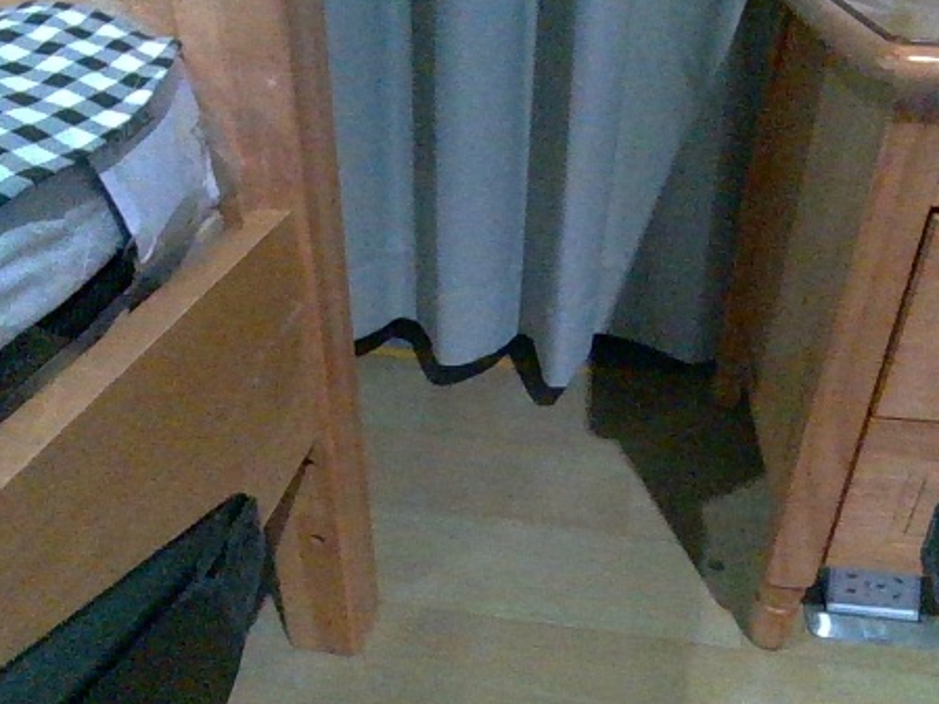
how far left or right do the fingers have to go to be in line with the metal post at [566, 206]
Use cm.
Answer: not in view
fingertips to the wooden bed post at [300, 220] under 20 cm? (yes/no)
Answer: no
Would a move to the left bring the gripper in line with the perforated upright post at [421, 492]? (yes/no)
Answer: can't see any perforated upright post
